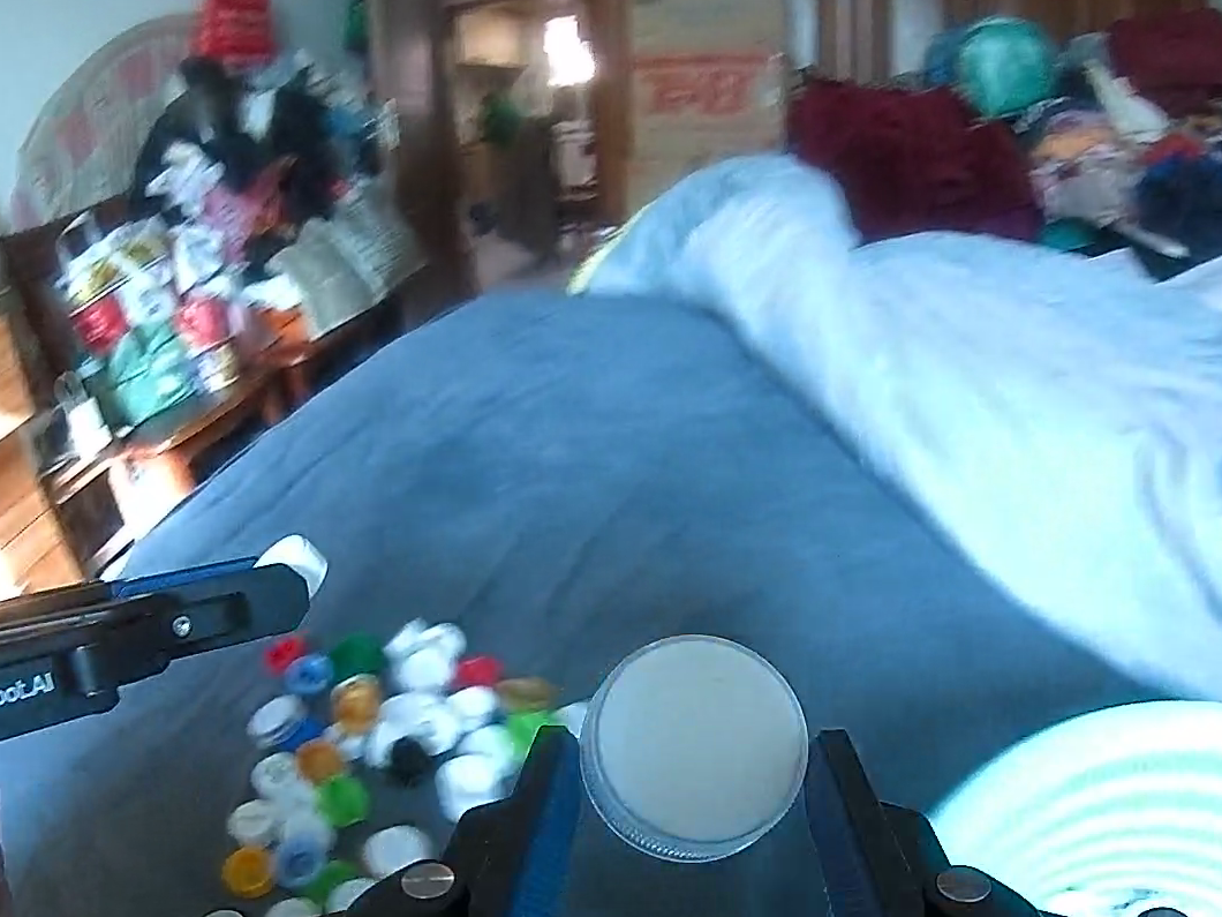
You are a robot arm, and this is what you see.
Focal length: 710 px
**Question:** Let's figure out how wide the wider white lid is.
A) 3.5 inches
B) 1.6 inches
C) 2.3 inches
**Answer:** B

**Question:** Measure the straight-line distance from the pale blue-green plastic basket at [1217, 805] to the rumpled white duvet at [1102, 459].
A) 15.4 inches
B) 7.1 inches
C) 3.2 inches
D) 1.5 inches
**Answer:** A

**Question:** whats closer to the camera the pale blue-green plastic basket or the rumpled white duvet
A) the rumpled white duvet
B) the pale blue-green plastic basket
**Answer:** B

